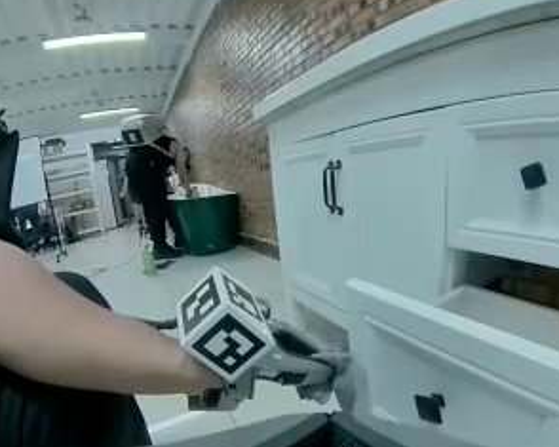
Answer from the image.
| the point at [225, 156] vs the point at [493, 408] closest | The point at [493, 408] |
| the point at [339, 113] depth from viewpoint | 0.6 m |
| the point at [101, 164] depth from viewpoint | 5.9 m |
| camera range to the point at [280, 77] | 1.8 m |
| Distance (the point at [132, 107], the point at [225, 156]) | 4.7 m |
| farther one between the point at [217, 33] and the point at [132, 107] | The point at [132, 107] |
